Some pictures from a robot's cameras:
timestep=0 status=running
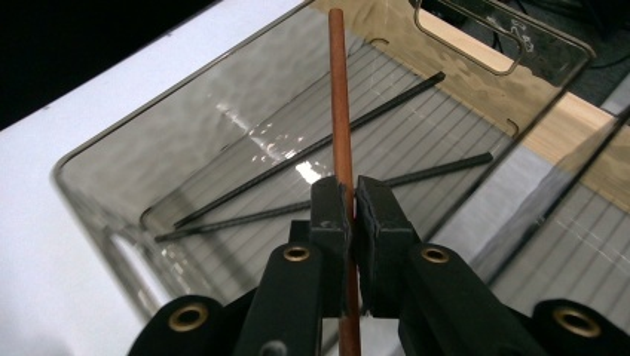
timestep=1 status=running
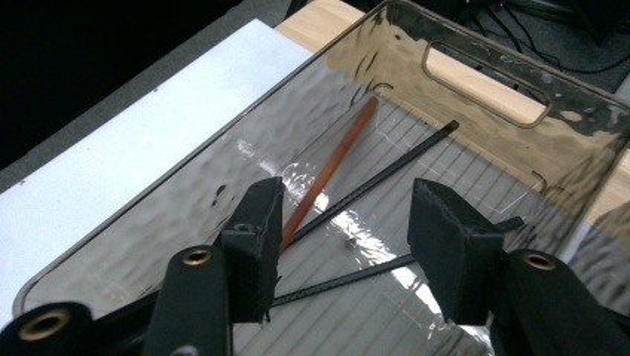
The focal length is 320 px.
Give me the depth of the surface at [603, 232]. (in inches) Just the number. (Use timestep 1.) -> 7.9
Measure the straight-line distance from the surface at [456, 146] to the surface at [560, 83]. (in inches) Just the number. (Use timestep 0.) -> 2.8
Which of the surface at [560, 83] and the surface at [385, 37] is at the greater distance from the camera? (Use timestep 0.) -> surface at [385, 37]
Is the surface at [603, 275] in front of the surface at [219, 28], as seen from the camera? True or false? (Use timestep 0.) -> True.
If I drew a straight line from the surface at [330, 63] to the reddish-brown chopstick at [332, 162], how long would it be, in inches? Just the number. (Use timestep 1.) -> 2.8
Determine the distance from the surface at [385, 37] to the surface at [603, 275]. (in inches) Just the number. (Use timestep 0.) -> 9.2
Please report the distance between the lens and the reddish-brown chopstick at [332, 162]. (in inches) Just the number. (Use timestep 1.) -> 9.4
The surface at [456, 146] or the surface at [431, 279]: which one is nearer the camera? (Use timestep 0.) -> surface at [431, 279]
